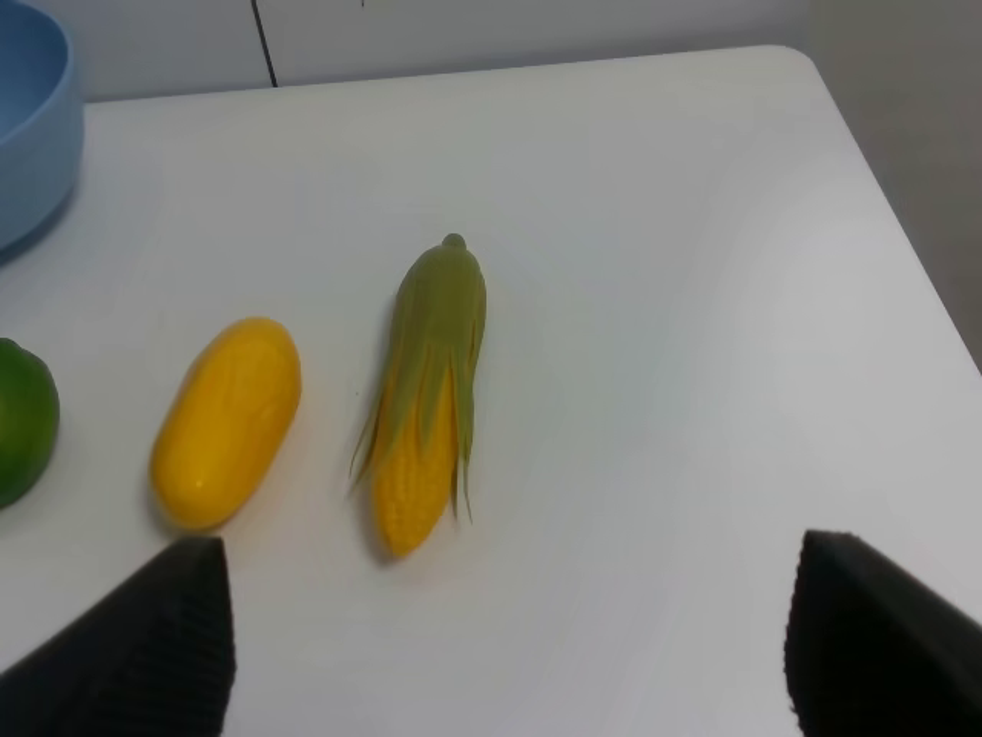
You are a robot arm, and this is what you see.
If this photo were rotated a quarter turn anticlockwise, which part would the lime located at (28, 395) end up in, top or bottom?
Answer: bottom
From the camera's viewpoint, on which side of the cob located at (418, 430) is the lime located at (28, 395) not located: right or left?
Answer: right
